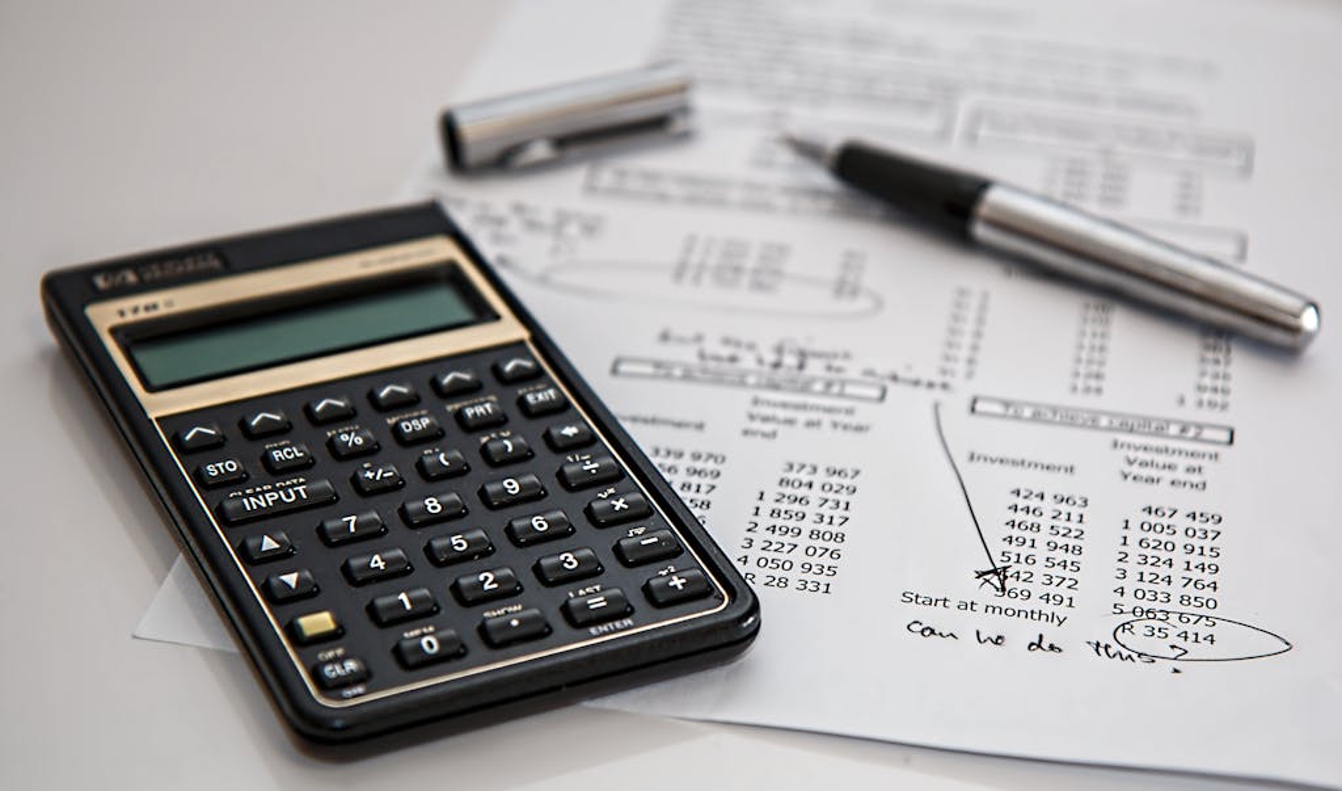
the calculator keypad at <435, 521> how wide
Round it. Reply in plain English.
The span of the calculator keypad at <435, 521> from edge to edge is 0.06 m.
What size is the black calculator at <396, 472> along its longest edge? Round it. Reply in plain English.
The physical length of the black calculator at <396, 472> comes to roughly 0.14 m.
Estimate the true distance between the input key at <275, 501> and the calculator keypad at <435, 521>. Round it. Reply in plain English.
The 3D distance between the input key at <275, 501> and the calculator keypad at <435, 521> comes to 0.03 m.
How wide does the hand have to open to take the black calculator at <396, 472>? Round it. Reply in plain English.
The black calculator at <396, 472> is approximately 0.08 m in width.
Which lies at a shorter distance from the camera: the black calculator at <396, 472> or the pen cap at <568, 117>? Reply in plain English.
Looking at the black calculator at <396, 472> and the pen cap at <568, 117>, what sits nearer the lens is the black calculator.
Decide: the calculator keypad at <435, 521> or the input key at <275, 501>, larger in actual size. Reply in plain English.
Going by longest dimension, the larger of the calculator keypad at <435, 521> and the input key at <275, 501> is the calculator keypad.
